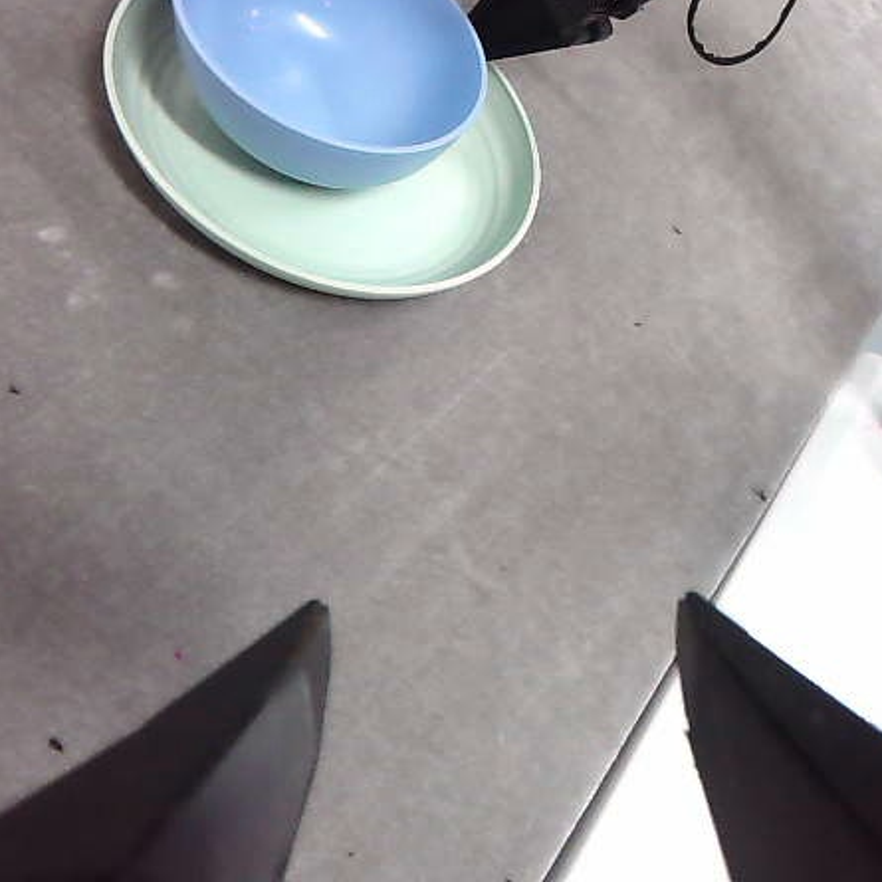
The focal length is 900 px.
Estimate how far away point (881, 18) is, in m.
0.747
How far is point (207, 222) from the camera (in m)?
0.355
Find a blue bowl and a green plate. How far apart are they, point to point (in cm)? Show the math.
Blue bowl: at (330, 54), depth ≈ 44.8 cm
Green plate: at (415, 236), depth ≈ 42.5 cm
Offset across the image ≈ 10.4 cm
Depth offset = 44.8 − 42.5 = 2.3 cm
Distance = √(offset across the image² + depth offset²) = √(10.4² + 2.3²) = 10.7 cm
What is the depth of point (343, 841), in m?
0.297
